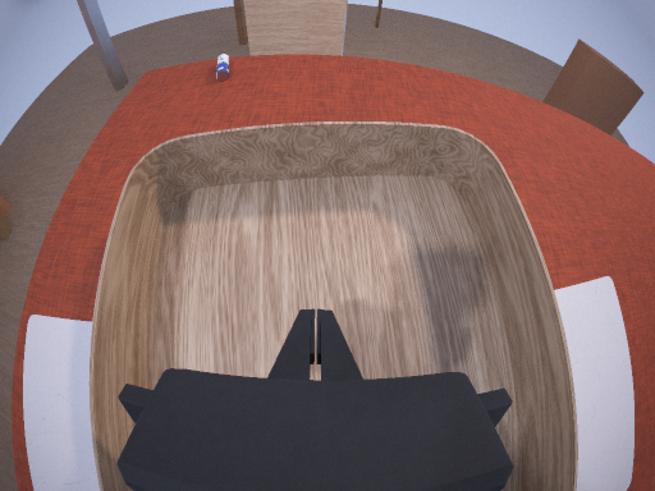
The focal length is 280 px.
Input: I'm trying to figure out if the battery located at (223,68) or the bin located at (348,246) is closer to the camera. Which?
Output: The bin
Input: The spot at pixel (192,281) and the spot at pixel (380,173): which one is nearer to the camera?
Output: The spot at pixel (192,281)
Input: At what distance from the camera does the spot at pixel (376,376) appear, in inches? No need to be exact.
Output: 5 inches
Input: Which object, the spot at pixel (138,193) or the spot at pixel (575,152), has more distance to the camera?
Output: The spot at pixel (575,152)
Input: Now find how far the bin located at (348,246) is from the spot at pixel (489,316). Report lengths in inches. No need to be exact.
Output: 4 inches
